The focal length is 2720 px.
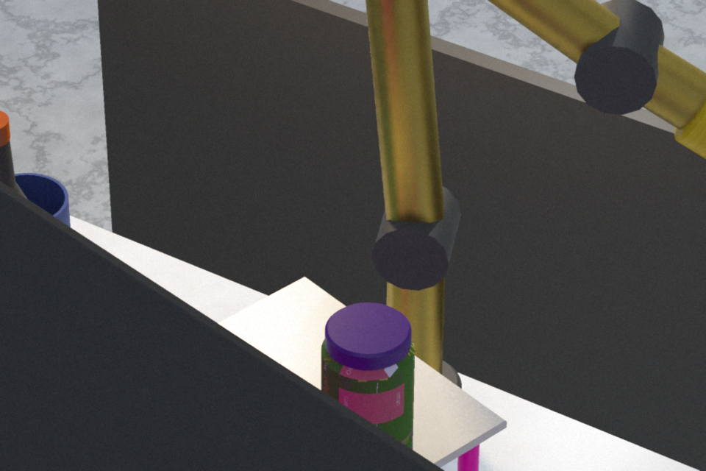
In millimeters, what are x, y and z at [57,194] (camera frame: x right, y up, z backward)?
(-264, 36, -2425)

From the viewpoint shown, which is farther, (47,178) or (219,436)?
(47,178)

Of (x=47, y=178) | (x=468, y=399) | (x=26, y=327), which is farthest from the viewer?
(x=47, y=178)

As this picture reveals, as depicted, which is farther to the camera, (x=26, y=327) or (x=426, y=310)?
(x=426, y=310)

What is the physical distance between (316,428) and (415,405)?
1.132 ft

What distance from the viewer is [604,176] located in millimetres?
2556

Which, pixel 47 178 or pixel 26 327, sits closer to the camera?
pixel 26 327

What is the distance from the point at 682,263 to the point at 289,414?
91.8 cm

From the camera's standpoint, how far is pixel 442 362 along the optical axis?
2.291 metres

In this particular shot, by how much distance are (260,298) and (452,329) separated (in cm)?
37.5

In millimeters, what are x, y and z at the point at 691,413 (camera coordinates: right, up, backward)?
(331, -174, -2655)

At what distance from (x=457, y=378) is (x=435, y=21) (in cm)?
202.2

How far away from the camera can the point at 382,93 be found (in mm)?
2112

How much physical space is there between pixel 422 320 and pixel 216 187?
2.185ft

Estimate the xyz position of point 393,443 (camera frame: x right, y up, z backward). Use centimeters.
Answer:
(2.5, -12.6, -165.1)

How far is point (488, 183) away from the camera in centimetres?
264.3

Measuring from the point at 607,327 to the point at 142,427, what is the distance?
89.1 cm

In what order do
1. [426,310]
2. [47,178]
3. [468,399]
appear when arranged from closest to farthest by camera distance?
[468,399], [426,310], [47,178]

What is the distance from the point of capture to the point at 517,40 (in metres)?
4.239

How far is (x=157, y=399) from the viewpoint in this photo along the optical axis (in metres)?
1.825

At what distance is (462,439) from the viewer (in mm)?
2007

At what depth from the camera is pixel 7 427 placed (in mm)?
2001

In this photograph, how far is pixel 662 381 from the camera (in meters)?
2.654
